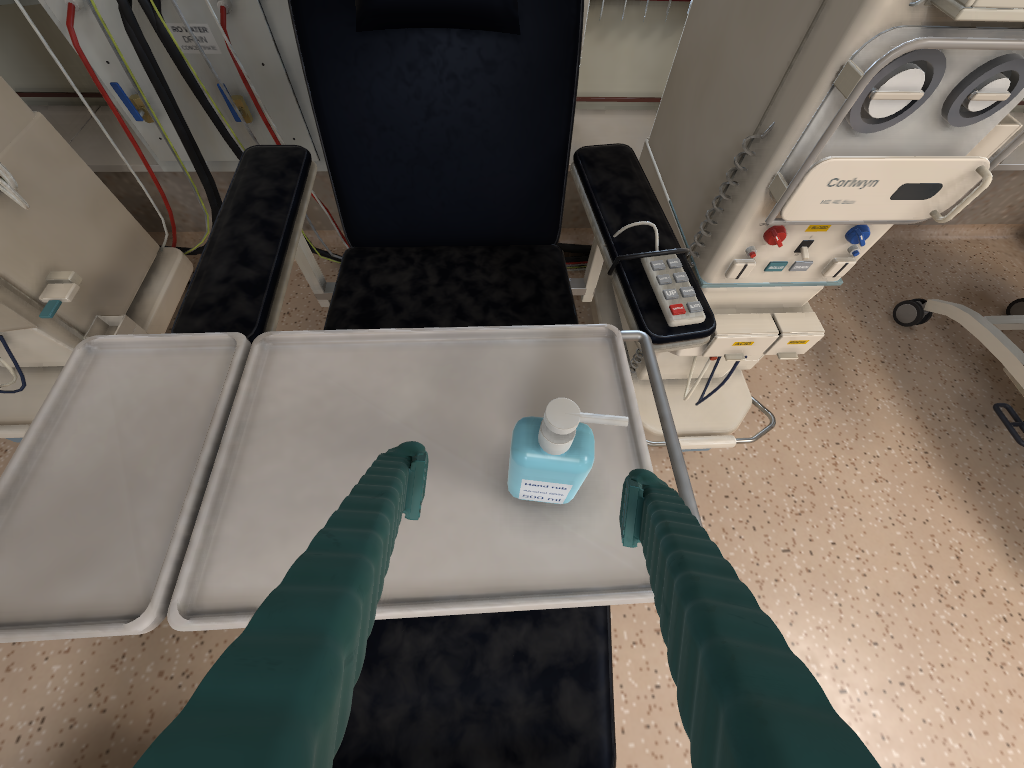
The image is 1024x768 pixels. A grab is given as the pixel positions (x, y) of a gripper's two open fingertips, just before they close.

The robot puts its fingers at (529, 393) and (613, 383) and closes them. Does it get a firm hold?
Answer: No

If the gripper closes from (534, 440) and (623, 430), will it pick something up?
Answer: Yes

